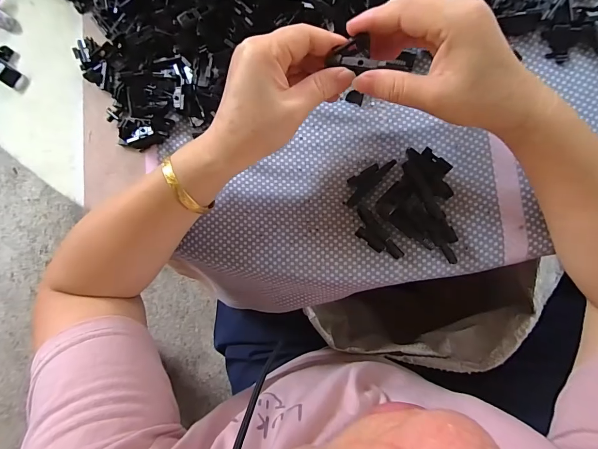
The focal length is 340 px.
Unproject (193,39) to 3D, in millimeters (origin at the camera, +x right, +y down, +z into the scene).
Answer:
(-98, -172, 316)

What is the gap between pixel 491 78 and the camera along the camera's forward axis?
20.2cm

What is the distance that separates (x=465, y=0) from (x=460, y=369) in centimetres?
43.6

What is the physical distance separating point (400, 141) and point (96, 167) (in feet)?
0.987

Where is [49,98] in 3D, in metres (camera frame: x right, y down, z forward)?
(-0.269, -0.136, 0.367)

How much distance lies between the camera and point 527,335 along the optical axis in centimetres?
43.6

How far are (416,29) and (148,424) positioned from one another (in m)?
0.308

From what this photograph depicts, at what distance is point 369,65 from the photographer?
0.228 metres

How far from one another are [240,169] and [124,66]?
19.7cm

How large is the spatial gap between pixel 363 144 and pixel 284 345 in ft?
1.112

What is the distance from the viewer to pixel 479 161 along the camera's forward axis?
29.7cm

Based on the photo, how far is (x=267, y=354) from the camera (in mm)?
524

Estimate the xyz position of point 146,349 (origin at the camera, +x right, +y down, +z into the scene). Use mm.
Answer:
(-122, 100, 272)

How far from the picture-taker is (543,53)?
0.978ft

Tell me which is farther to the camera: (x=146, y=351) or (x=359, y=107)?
(x=359, y=107)

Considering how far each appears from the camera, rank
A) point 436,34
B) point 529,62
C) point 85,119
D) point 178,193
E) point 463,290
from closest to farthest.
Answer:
point 436,34 < point 178,193 < point 529,62 < point 85,119 < point 463,290

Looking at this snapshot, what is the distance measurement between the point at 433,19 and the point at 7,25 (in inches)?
17.65

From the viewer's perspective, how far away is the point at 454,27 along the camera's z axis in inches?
7.74

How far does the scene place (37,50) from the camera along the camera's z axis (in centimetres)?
37.1

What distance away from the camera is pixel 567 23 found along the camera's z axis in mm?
286

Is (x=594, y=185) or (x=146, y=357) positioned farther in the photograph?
(x=146, y=357)

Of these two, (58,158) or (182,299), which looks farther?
(182,299)

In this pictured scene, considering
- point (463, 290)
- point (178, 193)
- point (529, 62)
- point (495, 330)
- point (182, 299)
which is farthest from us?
point (182, 299)
